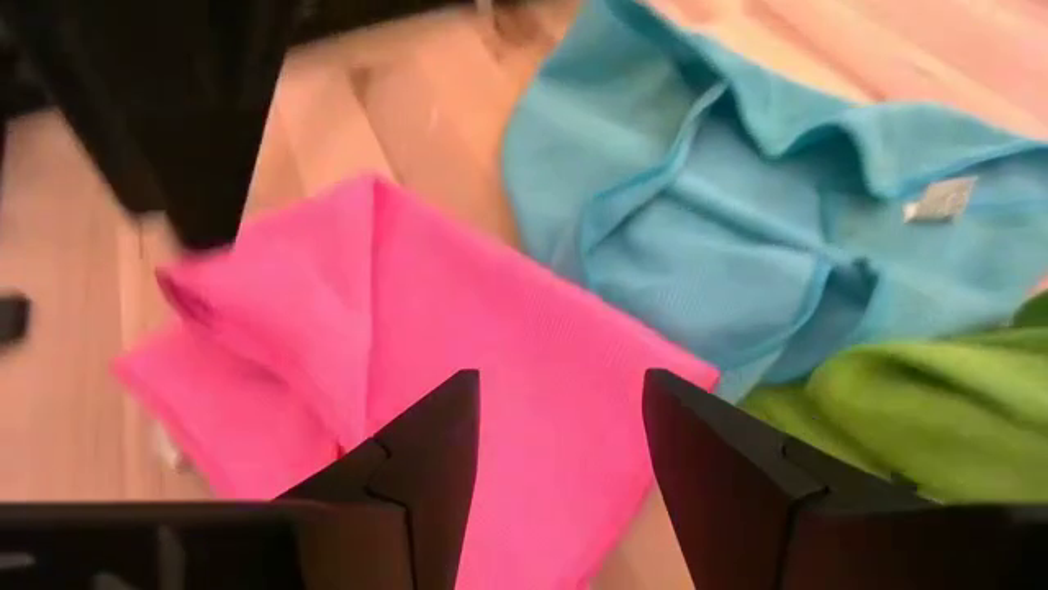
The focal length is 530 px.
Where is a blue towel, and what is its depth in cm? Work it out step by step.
Pixel: (711, 186)
Edges: (505, 140), (1009, 313)
Span in pixels = sqrt((1009 - 505)^2 + (313 - 140)^2) = 533 px
True span: about 22.3 cm
Depth = focal length * true span / span in pixels = 530 * 22.3 / 533 = 22.2 cm
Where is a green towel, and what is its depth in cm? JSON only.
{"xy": [926, 410], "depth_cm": 15.9}
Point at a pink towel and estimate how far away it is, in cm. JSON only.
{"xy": [357, 300], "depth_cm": 21.8}
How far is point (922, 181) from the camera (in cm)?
24.4
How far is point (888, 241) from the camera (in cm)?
23.9
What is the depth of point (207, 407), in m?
0.194
